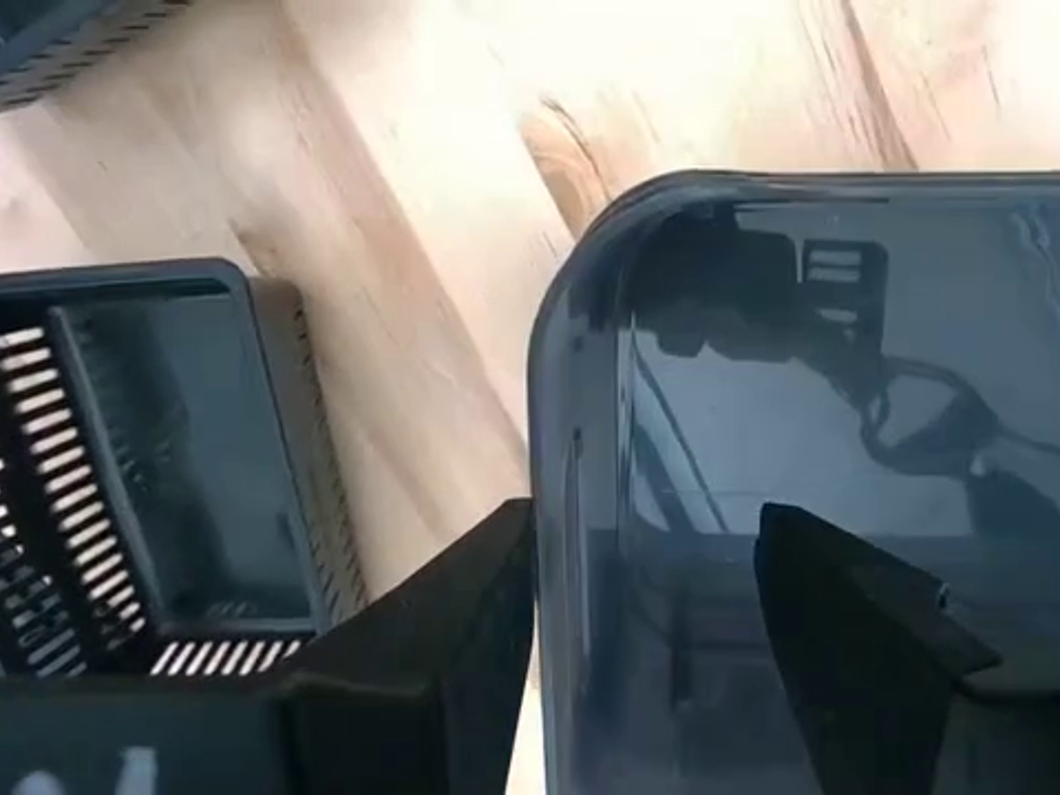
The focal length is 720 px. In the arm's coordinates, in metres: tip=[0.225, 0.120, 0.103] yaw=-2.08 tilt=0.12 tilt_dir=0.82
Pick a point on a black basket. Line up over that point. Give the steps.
Black basket: pixel (34, 34)
Where the gripper would land: (664, 350)
Offset right in the image ≈ -0.140 m
Offset up in the image ≈ 0.078 m
Image right, in the arm's axes = (cos(yaw), sin(yaw)) = (cos(-2.08), sin(-2.08)) = (-0.487, -0.873)
Image up, in the arm's axes = (-sin(yaw), cos(yaw)) = (0.873, -0.487)
Move = offset right × image right + offset up × image up = -0.140 × (-0.487, -0.873) + 0.078 × (0.873, -0.487) = (0.136, 0.084) m
Goal = tip + move = (0.225, 0.120) + (0.136, 0.084) = (0.361, 0.204) m
Distance to move = √(0.136² + 0.084²) = 0.160 m
Lined up before the move (within 0.02 m)? 0.160 ≥ 0.02, so no
